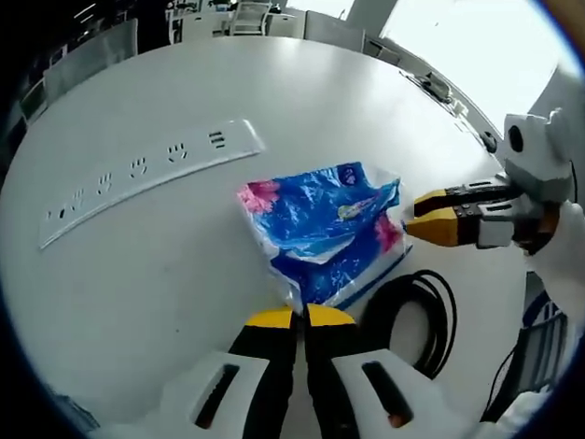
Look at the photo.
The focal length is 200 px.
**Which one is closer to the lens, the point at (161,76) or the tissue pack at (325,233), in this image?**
tissue pack at (325,233)

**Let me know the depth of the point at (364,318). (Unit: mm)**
128

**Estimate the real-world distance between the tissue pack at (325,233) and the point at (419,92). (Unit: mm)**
867

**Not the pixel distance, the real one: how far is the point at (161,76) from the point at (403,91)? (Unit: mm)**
675

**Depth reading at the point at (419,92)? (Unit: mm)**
575

